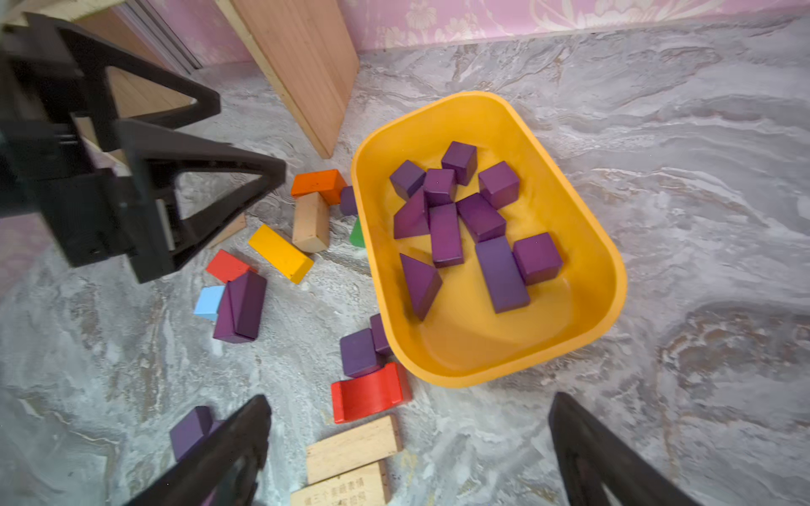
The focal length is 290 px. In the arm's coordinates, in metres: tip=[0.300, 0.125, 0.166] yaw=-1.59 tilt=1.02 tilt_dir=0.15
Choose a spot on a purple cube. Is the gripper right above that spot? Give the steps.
Purple cube: pixel (499, 183)
Where the gripper would land: (455, 422)
Offset right in the image ≈ 0.059 m
Offset up in the image ≈ 0.185 m
Image right, in the arm's axes = (cos(yaw), sin(yaw)) = (cos(-1.59), sin(-1.59)) = (-0.019, -1.000)
Image up, in the arm's axes = (-sin(yaw), cos(yaw)) = (1.000, -0.019)
Move = offset right × image right + offset up × image up = 0.059 × (-0.019, -1.000) + 0.185 × (1.000, -0.019) = (0.184, -0.063) m
New position = tip + move = (0.300, 0.125) + (0.184, -0.063) = (0.484, 0.062) m
Distance to move = √(0.184² + (-0.063)²) = 0.194 m
Lined up (within 0.02 m)? 0.194 ≥ 0.02, so no
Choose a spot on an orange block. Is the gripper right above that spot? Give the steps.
Orange block: pixel (325, 181)
Where the gripper would land: (455, 422)
Offset right in the image ≈ -0.133 m
Offset up in the image ≈ 0.231 m
Image right, in the arm's axes = (cos(yaw), sin(yaw)) = (cos(-1.59), sin(-1.59)) = (-0.019, -1.000)
Image up, in the arm's axes = (-sin(yaw), cos(yaw)) = (1.000, -0.019)
Move = offset right × image right + offset up × image up = -0.133 × (-0.019, -1.000) + 0.231 × (1.000, -0.019) = (0.234, 0.129) m
New position = tip + move = (0.300, 0.125) + (0.234, 0.129) = (0.534, 0.254) m
Distance to move = √(0.234² + 0.129²) = 0.267 m
Lined up (within 0.02 m)? 0.267 ≥ 0.02, so no
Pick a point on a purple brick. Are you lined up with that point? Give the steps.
Purple brick: pixel (499, 266)
Where the gripper would land: (455, 422)
Offset right in the image ≈ 0.049 m
Offset up in the image ≈ 0.112 m
Image right, in the arm's axes = (cos(yaw), sin(yaw)) = (cos(-1.59), sin(-1.59)) = (-0.019, -1.000)
Image up, in the arm's axes = (-sin(yaw), cos(yaw)) = (1.000, -0.019)
Move = offset right × image right + offset up × image up = 0.049 × (-0.019, -1.000) + 0.112 × (1.000, -0.019) = (0.111, -0.051) m
New position = tip + move = (0.300, 0.125) + (0.111, -0.051) = (0.411, 0.074) m
Distance to move = √(0.111² + (-0.051)²) = 0.122 m
Lined up (within 0.02 m)? 0.122 ≥ 0.02, so no
